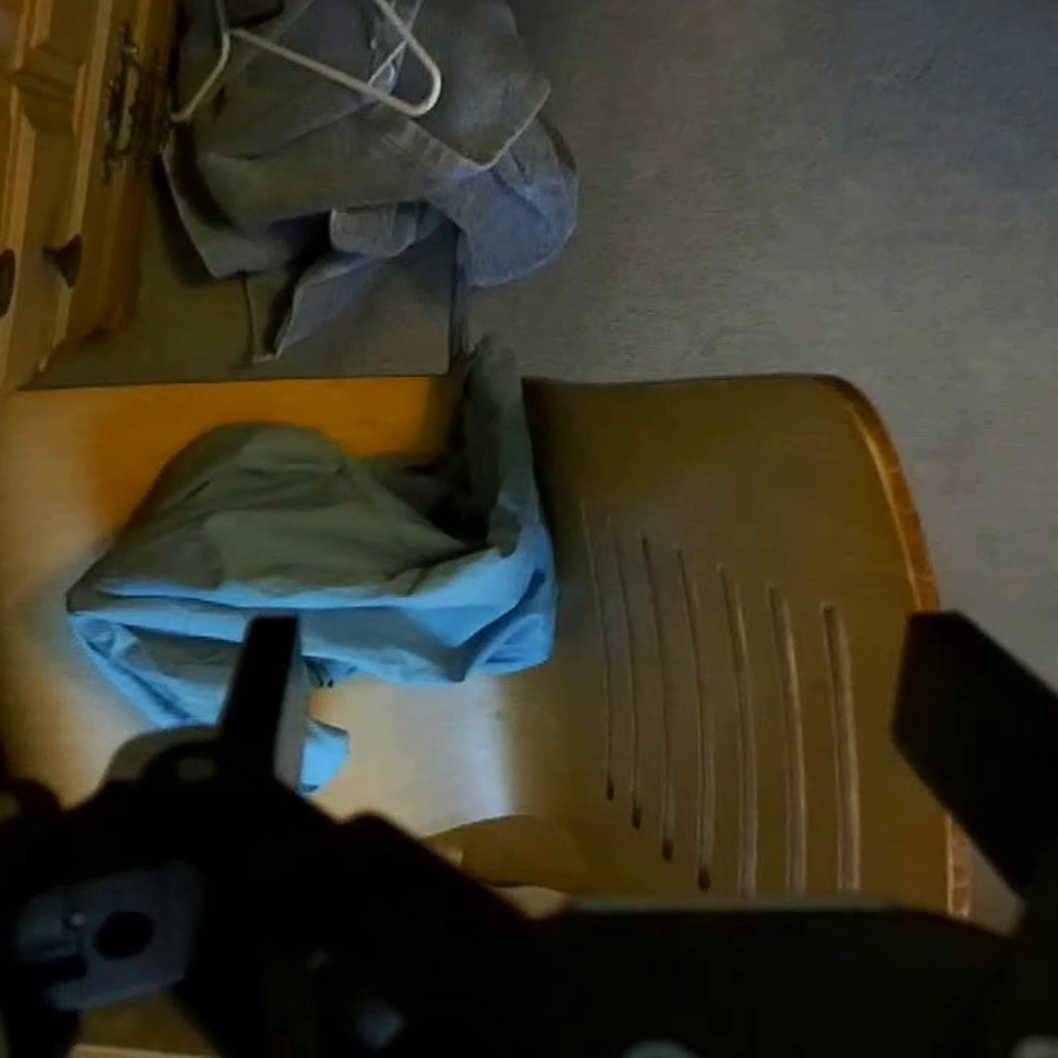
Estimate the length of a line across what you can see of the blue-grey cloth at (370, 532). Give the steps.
Actual size ≈ 29.2 cm
Edge pixels: (71, 592), (538, 500)
Size in pixels = √((538 - 71)² + (592 - 500)²) = 476 px
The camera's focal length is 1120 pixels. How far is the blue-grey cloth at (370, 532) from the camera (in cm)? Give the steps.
Distance = focal length · actual size / size in pixels = 1120 · 29.2 / 476 = 68.7 cm
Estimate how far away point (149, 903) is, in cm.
11.3
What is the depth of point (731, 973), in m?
0.088
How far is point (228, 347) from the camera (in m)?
1.133
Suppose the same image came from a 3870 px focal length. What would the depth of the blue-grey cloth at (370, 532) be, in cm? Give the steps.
Distance = focal length · actual size / size in pixels = 3870 · 29.2 / 476 = 237.4 cm
